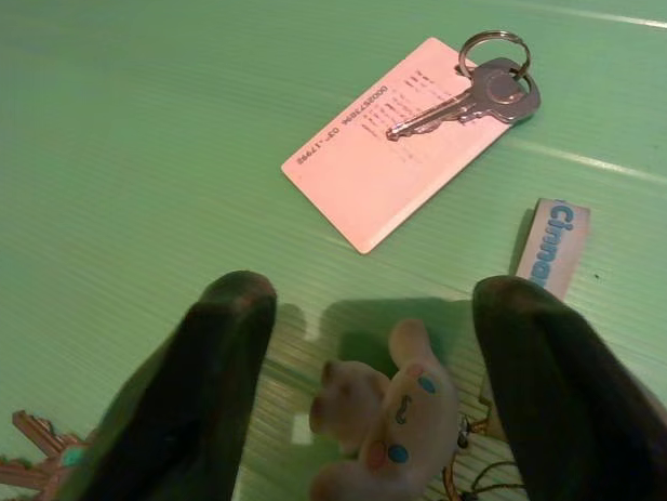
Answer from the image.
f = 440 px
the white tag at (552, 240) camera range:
128 millimetres
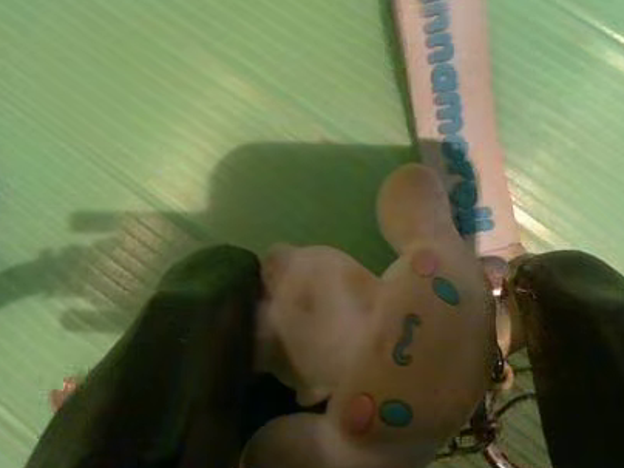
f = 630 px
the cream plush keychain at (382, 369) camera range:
83 millimetres
